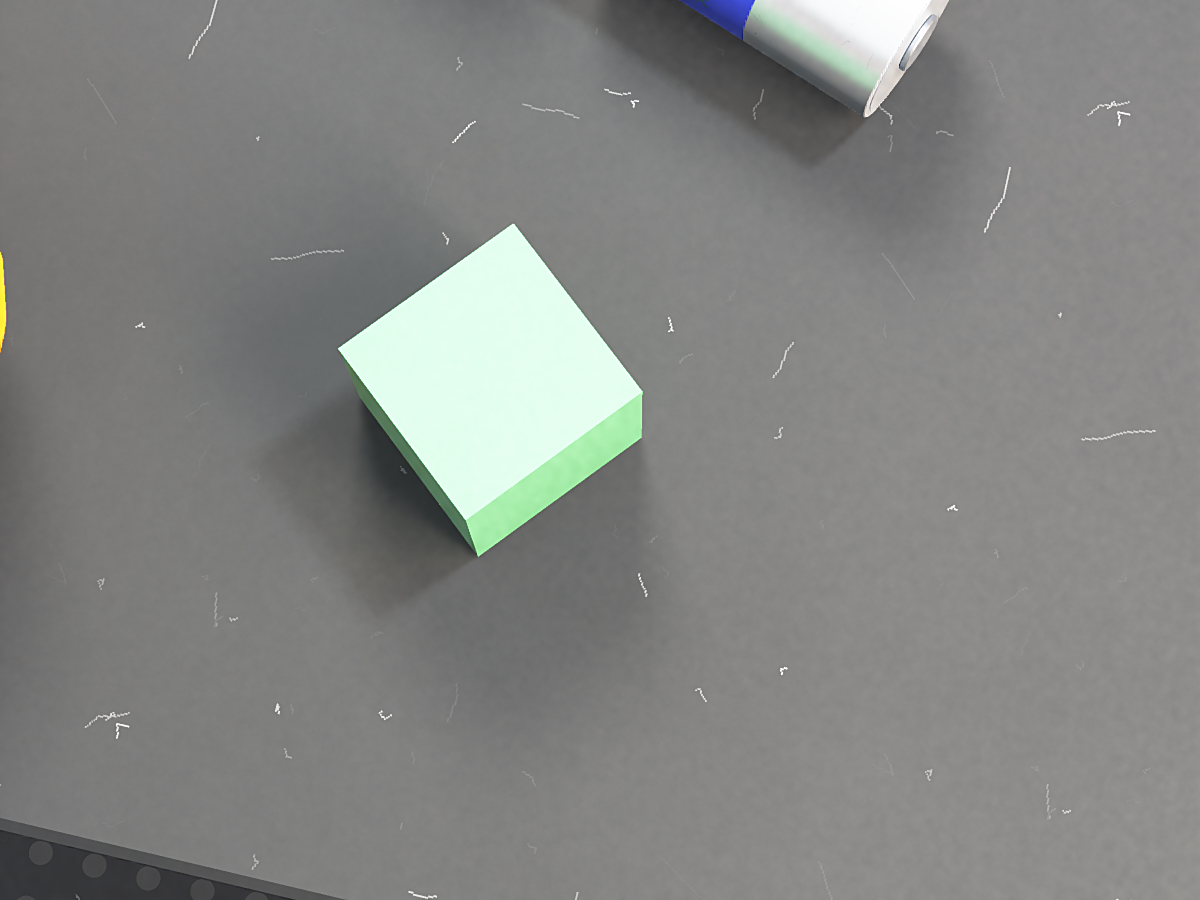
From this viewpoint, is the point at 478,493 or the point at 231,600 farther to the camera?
the point at 231,600

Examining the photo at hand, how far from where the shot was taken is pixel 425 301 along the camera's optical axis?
17.96 inches

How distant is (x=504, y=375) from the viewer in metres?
0.45

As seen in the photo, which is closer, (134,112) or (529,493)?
(529,493)

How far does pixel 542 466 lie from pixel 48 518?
9.7cm

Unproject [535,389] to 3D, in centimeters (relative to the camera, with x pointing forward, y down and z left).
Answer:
(45.3, -1.0, 1.1)

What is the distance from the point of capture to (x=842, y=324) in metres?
0.49

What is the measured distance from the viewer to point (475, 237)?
0.50 meters

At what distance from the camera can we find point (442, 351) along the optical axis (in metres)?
0.45

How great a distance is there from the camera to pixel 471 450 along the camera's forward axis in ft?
1.48

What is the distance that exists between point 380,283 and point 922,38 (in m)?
0.11

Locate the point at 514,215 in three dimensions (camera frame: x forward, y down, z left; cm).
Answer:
(49.7, -4.3, 1.6)

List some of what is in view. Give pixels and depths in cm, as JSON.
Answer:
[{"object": "cube", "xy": [495, 389], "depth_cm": 45.3}]

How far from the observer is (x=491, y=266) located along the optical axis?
1.500 ft

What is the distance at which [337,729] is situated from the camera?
478 mm

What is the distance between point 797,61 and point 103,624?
0.16m
